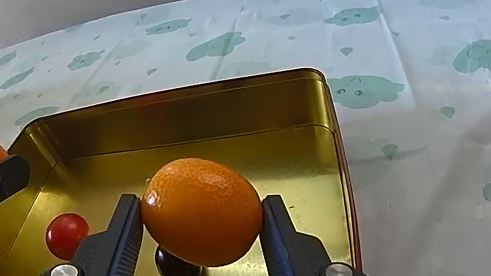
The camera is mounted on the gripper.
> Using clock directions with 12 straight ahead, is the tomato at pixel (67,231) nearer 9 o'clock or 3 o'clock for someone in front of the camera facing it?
3 o'clock.
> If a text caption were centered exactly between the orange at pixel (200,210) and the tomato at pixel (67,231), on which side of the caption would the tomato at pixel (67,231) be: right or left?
Left.
